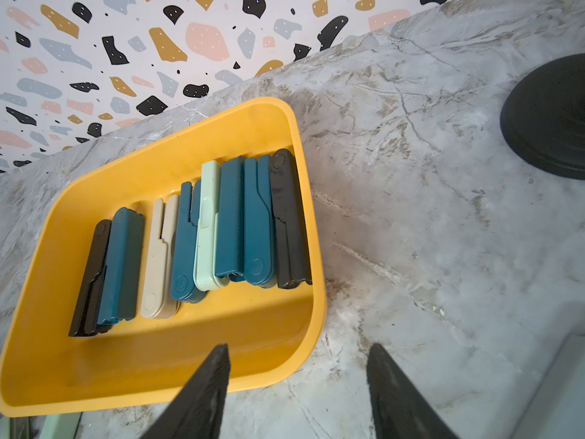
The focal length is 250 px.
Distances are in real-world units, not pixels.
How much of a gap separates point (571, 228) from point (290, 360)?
23.5 centimetres

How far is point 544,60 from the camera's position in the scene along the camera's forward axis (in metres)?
0.237

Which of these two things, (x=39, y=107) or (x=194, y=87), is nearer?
(x=194, y=87)

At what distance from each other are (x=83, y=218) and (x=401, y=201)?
16.45 inches

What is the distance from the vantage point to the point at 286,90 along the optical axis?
359 mm

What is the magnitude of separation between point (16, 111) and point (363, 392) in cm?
74.1

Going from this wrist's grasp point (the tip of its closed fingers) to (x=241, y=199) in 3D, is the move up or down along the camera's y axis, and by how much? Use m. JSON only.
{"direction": "up", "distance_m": 0.071}

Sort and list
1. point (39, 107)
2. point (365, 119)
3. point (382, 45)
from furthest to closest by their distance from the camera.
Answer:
point (39, 107) > point (382, 45) > point (365, 119)

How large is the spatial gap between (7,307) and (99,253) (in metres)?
0.257

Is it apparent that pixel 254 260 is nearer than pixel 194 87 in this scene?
Yes

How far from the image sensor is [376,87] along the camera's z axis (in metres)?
0.301

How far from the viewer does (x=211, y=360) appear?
8.3cm

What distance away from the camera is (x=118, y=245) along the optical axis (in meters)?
0.325

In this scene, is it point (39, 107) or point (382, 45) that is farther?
point (39, 107)

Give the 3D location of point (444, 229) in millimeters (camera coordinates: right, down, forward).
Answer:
(138, 9, 219)

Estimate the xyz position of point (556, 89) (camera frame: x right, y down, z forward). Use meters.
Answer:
(0.232, -0.106, 0.208)

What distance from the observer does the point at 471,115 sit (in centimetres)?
24.5

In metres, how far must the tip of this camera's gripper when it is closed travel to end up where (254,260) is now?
0.152

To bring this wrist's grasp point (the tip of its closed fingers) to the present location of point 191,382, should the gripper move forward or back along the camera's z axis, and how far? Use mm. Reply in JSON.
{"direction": "back", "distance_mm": 21}

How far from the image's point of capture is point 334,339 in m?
0.221

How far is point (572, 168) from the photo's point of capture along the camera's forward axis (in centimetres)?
19.0

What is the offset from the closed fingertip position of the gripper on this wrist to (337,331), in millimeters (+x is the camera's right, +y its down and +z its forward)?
(38, 45, 127)

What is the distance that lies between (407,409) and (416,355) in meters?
0.159

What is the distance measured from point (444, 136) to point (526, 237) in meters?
0.113

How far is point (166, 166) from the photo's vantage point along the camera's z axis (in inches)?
12.73

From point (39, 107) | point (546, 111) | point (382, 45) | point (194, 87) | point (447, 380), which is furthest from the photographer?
point (39, 107)

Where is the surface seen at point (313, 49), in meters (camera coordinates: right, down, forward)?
(0.034, -0.248, 0.383)
